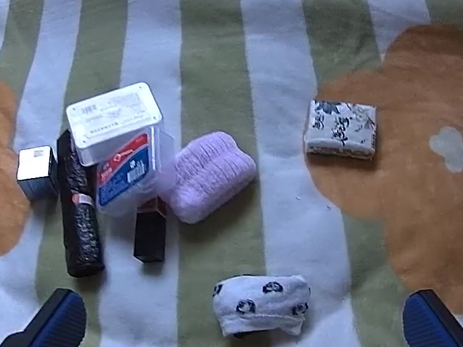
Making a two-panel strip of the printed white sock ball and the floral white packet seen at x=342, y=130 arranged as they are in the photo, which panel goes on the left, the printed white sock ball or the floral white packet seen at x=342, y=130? the printed white sock ball
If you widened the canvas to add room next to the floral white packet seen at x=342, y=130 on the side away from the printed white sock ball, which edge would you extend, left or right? right
